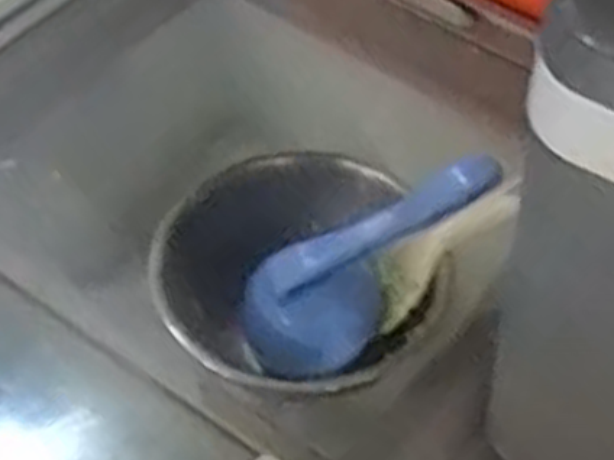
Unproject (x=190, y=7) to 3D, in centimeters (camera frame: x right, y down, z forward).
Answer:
(-10.6, -20.3, 105.7)

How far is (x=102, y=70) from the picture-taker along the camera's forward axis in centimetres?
104.6

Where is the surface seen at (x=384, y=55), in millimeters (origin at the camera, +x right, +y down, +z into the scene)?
(74, -166, 1089)

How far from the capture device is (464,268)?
739 mm

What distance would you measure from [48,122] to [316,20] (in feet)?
0.856

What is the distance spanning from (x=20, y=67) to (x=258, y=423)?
1.381ft

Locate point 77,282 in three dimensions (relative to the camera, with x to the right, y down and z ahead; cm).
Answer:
(-16.6, 3.9, 84.1)

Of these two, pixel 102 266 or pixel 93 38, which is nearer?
pixel 102 266

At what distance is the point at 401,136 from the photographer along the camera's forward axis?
111.1 centimetres

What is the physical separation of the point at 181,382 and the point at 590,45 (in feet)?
1.457

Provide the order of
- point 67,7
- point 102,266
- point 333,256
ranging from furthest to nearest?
1. point 67,7
2. point 102,266
3. point 333,256

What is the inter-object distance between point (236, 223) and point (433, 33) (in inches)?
12.15

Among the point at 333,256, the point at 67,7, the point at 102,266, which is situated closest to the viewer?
the point at 333,256

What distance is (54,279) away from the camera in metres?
0.845

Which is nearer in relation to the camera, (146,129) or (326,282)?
(326,282)

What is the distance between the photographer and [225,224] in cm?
90.0

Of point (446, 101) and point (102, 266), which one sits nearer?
point (102, 266)

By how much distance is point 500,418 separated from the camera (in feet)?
2.250

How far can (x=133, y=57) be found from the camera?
105.7 cm

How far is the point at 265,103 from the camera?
43.06 inches

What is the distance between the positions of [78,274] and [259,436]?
0.185 meters

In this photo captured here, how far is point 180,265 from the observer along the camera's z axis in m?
0.901

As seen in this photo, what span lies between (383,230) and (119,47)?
413 mm
